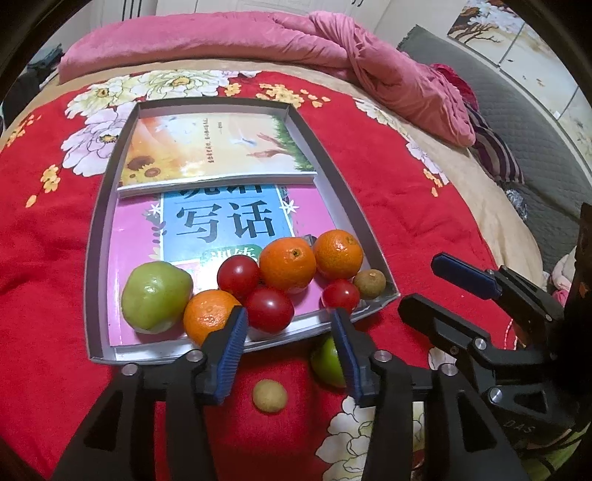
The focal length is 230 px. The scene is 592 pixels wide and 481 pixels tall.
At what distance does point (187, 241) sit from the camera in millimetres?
170

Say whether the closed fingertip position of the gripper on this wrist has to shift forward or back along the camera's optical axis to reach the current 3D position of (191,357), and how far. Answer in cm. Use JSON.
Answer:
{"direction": "back", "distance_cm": 5.8}

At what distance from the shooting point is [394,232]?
0.25 metres

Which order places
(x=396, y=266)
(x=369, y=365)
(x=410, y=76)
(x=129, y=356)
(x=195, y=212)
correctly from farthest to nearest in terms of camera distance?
1. (x=410, y=76)
2. (x=396, y=266)
3. (x=195, y=212)
4. (x=129, y=356)
5. (x=369, y=365)

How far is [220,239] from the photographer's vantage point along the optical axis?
180 mm

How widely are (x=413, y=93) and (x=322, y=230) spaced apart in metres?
0.58

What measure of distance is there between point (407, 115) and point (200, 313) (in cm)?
74.8

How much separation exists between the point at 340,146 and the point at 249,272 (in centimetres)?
24.8

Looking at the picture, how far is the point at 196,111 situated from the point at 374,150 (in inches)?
10.88

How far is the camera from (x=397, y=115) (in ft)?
1.79

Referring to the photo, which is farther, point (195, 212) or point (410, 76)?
point (410, 76)

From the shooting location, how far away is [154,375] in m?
0.07

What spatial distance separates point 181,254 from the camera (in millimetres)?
164

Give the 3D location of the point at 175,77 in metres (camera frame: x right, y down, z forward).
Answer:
(-0.214, -0.323, 0.286)

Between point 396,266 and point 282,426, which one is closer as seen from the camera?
point 282,426

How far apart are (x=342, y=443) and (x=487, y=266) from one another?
0.37 metres

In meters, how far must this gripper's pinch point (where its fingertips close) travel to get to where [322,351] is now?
0.04

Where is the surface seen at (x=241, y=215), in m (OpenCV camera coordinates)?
(-0.045, -0.033, 0.197)

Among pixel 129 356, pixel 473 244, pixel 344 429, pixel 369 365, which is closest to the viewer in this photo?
pixel 369 365

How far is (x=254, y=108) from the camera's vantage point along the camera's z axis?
278mm

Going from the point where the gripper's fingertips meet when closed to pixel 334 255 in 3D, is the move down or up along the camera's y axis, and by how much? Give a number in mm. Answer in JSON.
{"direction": "up", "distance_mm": 33}

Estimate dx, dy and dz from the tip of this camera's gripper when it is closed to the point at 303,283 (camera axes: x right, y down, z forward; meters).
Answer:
(0.009, -0.014, 0.024)

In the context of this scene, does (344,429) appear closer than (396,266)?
Yes

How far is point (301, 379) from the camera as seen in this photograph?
15.1 cm

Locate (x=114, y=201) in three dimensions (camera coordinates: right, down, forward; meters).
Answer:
(-0.162, -0.048, 0.159)

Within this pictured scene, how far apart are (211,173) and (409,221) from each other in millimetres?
247

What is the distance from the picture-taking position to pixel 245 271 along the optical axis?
14.8cm
